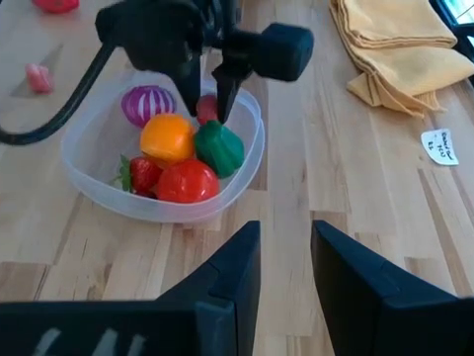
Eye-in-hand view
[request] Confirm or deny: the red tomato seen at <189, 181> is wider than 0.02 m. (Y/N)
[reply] Y.
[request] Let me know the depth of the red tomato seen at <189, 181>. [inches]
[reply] Maybe 11 in.
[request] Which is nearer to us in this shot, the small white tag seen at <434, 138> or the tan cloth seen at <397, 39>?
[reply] The small white tag is nearer.
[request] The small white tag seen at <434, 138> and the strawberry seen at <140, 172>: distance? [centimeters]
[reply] Around 36 cm.
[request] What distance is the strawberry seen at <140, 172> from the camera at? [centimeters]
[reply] I'd estimate 29 cm.
